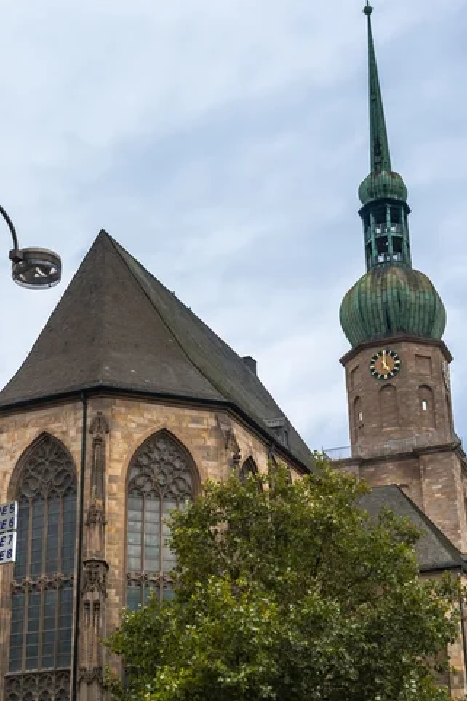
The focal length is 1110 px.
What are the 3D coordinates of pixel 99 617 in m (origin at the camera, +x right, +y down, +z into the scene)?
(-2.77, 5.52, 22.87)

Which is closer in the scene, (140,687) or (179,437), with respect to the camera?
(140,687)

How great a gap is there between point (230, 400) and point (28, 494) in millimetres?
5488

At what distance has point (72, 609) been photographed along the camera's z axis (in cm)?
2417

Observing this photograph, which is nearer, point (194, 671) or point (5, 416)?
point (194, 671)

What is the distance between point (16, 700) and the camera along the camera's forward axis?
937 inches

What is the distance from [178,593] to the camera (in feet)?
68.1

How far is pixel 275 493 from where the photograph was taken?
21.7 metres

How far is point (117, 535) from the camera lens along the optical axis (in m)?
24.6

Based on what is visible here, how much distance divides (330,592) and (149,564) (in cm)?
577

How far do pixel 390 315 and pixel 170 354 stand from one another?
73.6 feet

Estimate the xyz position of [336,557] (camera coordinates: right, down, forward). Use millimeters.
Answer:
(1943, 3885, 20819)

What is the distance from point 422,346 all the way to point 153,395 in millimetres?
24769

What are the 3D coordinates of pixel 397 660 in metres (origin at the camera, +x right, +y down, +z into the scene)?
(2.80, 5.28, 18.84)

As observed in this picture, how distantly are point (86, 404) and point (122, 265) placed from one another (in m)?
6.69

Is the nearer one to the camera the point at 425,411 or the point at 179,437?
the point at 179,437

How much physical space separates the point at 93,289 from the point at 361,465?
19672 mm

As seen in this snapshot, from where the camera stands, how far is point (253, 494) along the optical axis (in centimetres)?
2133

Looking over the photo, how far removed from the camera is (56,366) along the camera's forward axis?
91.7 ft

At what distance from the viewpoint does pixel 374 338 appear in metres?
49.3

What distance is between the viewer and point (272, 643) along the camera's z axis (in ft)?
57.4

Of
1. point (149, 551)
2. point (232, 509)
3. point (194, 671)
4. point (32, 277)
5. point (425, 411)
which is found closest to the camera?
point (32, 277)

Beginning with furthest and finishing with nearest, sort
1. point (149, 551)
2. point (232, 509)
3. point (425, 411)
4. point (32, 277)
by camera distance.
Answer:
point (425, 411) > point (149, 551) > point (232, 509) > point (32, 277)
